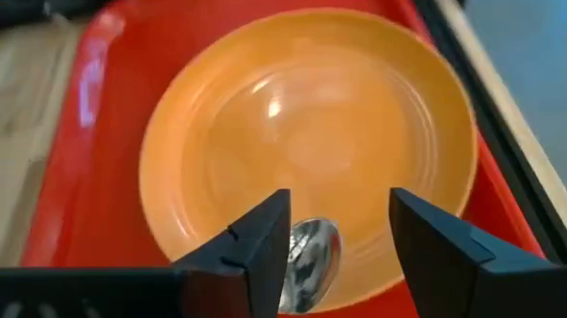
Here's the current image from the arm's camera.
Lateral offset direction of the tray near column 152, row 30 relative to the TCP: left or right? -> left
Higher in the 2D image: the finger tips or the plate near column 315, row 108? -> the plate near column 315, row 108
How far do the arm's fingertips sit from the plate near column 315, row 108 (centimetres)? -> 17.4
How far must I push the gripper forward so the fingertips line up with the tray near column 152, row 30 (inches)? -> 11.4
